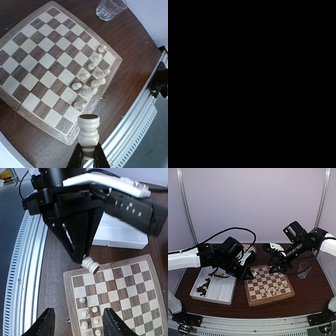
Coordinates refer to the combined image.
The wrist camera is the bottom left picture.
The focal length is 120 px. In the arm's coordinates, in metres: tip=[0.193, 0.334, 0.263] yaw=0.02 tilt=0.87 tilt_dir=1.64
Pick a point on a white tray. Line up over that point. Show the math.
White tray: at (120, 236)
Spot straight below the gripper: (83, 308)
Gap right in the picture ≈ 0.139 m
Gap up in the picture ≈ 0.228 m
Picture right, in the arm's axes = (cos(yaw), sin(yaw)) = (cos(0.02), sin(0.02)) = (1.000, 0.020)
Picture up, in the arm's axes = (-sin(yaw), cos(yaw)) = (-0.020, 1.000)
Move = gap right * picture right + gap up * picture up = 0.139 * (1.000, 0.020) + 0.228 * (-0.020, 1.000) = (0.134, 0.231) m
Goal = tip + move = (0.193, 0.334) + (0.134, 0.231) = (0.327, 0.565) m
Length of the move = sqrt(0.134^2 + 0.231^2) = 0.267 m
Lined up already (within 0.02 m)? 0.267 >= 0.02, so no
